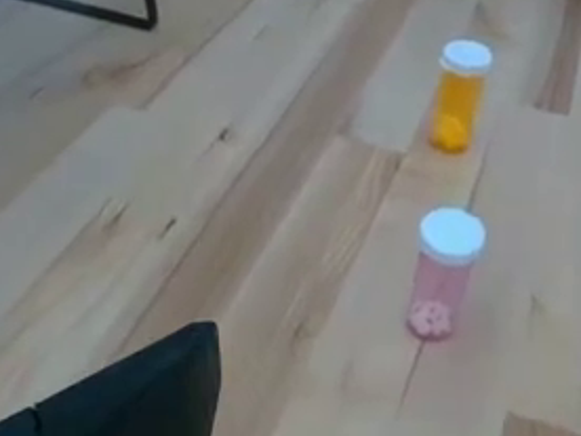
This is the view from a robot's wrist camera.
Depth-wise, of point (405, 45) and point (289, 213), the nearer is point (289, 213).
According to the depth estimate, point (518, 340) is 30.4 centimeters from the camera.
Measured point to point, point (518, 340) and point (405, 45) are 25.5 centimeters apart.
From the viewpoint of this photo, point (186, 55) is 46.4 centimeters away.
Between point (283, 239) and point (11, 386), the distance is 13.7 centimeters.
